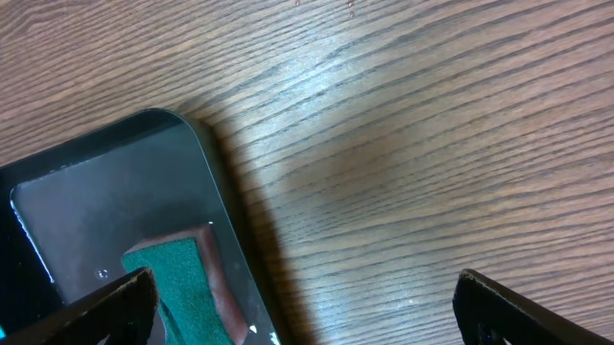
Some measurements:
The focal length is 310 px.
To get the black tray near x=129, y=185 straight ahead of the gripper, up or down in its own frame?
down
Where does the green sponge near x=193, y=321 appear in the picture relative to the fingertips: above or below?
below
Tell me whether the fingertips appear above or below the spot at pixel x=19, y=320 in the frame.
above
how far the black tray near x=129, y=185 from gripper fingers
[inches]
7.2 in
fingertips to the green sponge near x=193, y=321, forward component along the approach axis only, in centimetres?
7.6 cm
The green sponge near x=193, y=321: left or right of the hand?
left
